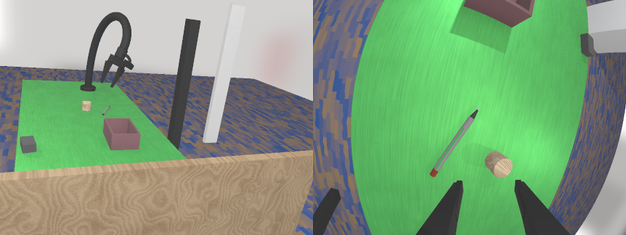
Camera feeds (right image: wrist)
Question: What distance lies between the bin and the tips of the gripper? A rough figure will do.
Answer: ~26 cm

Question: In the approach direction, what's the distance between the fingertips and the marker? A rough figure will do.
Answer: ~11 cm

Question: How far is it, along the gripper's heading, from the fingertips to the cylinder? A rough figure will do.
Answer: ~11 cm

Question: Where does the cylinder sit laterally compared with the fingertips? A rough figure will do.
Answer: Right 2 cm

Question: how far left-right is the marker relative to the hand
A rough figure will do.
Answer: Left 6 cm

